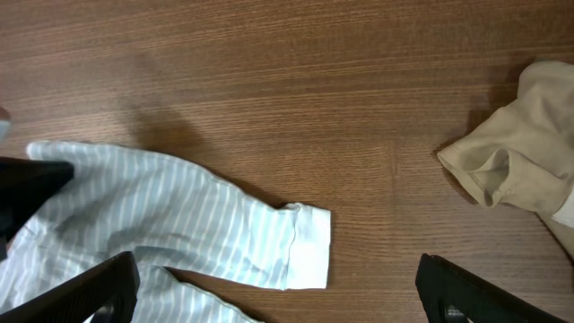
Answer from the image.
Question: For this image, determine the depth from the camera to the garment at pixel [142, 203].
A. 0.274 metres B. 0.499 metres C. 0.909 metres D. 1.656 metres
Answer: A

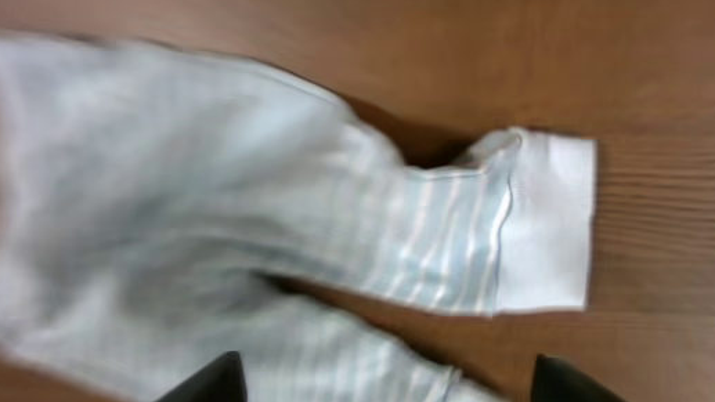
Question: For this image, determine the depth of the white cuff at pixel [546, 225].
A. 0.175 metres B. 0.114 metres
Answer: A

